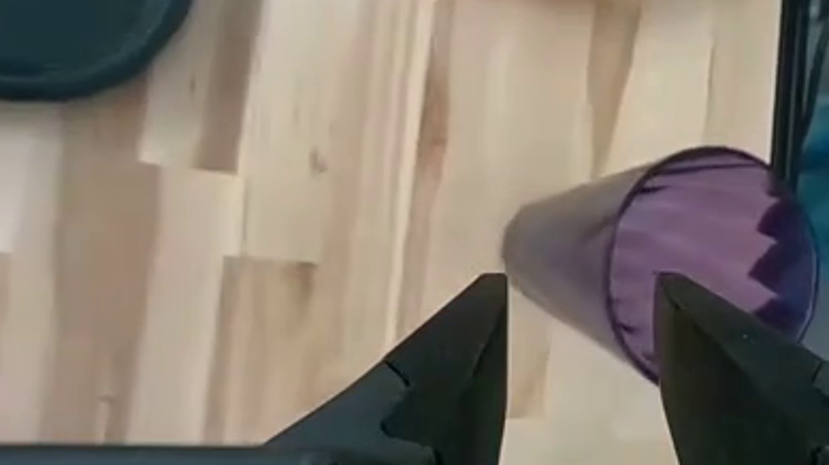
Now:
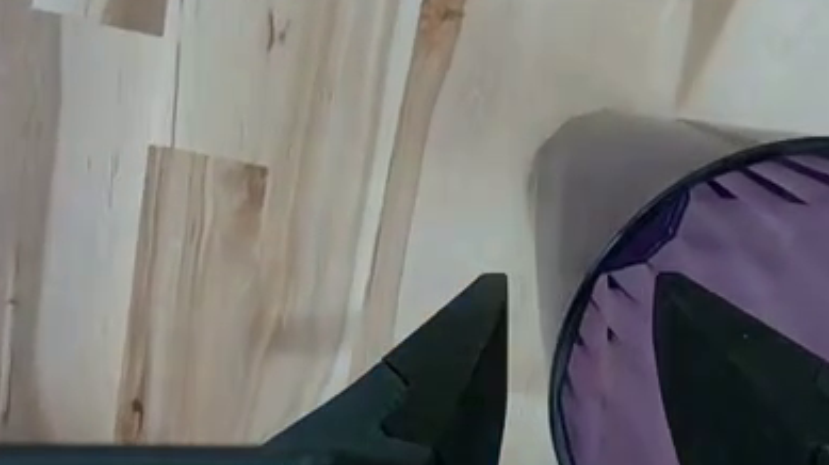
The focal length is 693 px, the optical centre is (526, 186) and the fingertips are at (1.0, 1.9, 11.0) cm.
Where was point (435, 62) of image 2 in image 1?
[430, 175]
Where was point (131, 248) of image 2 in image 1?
[208, 342]
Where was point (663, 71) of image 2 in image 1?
[580, 166]
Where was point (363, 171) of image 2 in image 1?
[385, 261]
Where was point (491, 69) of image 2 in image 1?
[468, 176]
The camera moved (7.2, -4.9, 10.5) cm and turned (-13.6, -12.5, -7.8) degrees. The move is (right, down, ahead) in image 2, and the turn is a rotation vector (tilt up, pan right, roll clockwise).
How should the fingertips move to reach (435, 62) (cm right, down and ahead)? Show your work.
In image 1: (430, 175)
Lens distortion: small
Corrected for the turn = (430, 175) rotated by (13.6, 12.5, 7.8) degrees = (595, 4)
Parallax in x = 595 - 435 = 160 px
Pixels from centre = 595 - 526 = 69 px
Depth = (focal length · move right - pixels from centre · move ahead) / parallax = (693 · 7.2 - 69 · 10.5) / 160 = (4989.6 - 724.5) / 160 = 4265.1 / 160 = 26.7 cm
Right of the camera = (x - centre x) · depth / focal length = (435 - 526) · 26.7 / 693 = -3.5 cm
Down from the camera = (y - centre y) · depth / focal length = (62 - 186) · 26.7 / 693 = -4.8 cm
Offset = (right, down, depth) - fingertips = (-3.5, -4.8, 26.7) - (1.0, 1.9, 11.0) = (-4.5, -6.7, 15.7) cm
Between the fingers? no
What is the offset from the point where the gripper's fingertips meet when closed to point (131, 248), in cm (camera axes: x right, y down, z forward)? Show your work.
In image 1: (208, 342)
Lens distortion: small
Corrected for the turn = (208, 342) rotated by (13.6, 12.5, 7.8) degrees = (375, 139)
Parallax in x = 375 - 131 = 244 px
Pixels from centre = 375 - 526 = -151 px
Depth = (focal length · move right - pixels from centre · move ahead) / parallax = (693 · 7.2 - (-151) · 10.5) / 244 = (4989.6 - (-1585.5)) / 244 = 6575.1 / 244 = 26.9 cm
Right of the camera ≈ -15.5 cm
Down from the camera ≈ 2.4 cm
Offset = (right, down, depth) - fingertips = (-15.5, 2.4, 26.9) - (1.0, 1.9, 11.0) = (-16.5, 0.5, 15.9) cm
Between the fingers? no
